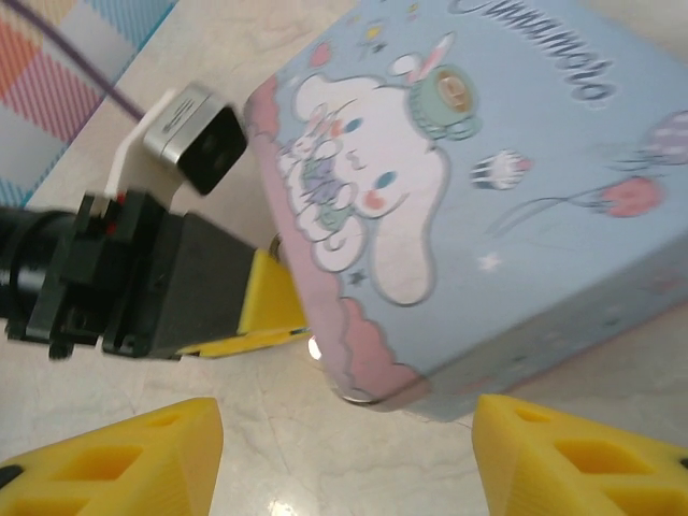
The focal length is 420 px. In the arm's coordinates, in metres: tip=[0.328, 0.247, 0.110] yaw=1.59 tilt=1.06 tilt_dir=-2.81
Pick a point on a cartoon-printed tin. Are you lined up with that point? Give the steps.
Cartoon-printed tin: pixel (474, 160)
Spot straight below the gripper: (462, 454)
Error right in the image ~ 0.035 m
Error up in the image ~ 0.076 m
Image right, in the arm's axes = (cos(yaw), sin(yaw)) = (cos(1.59), sin(1.59)) = (-0.019, 1.000)
Image up, in the arm's axes = (-sin(yaw), cos(yaw)) = (-1.000, -0.019)
Move = error right * image right + error up * image up = 0.035 * (-0.019, 1.000) + 0.076 * (-1.000, -0.019) = (-0.077, 0.034) m
Goal = tip + move = (0.328, 0.247) + (-0.077, 0.034) = (0.251, 0.281) m
Distance to move = sqrt((-0.077)**2 + 0.034**2) = 0.084 m
Lined up (within 0.02 m)? 0.084 >= 0.02, so no
